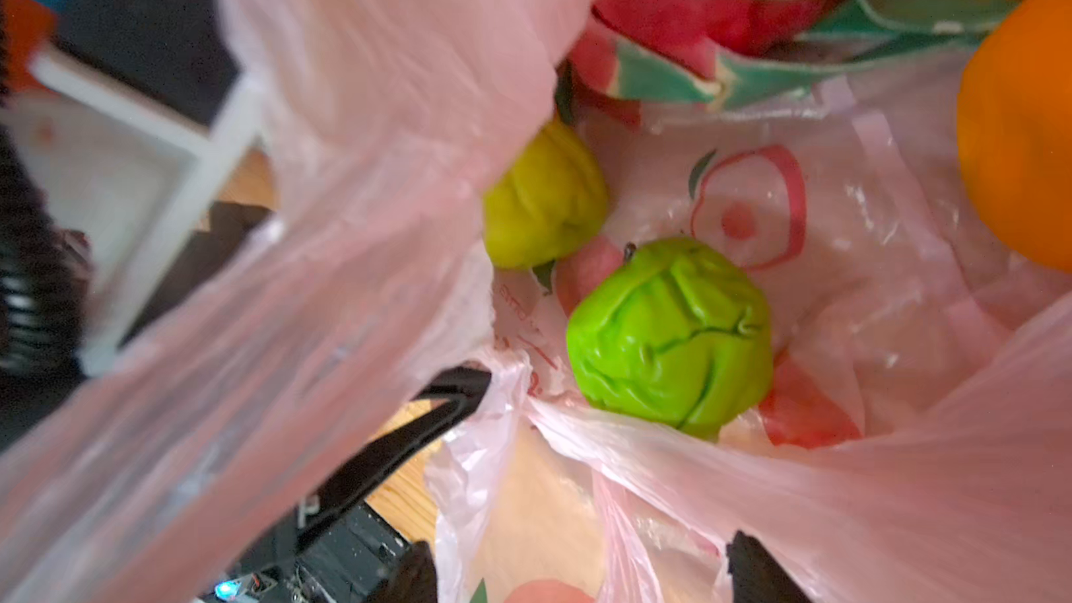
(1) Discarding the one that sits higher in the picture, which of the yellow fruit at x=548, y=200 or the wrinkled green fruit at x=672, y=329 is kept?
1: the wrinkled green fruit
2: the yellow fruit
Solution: 1: the wrinkled green fruit
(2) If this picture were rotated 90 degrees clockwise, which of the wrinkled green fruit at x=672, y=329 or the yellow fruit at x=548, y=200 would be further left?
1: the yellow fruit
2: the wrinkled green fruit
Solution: 2: the wrinkled green fruit
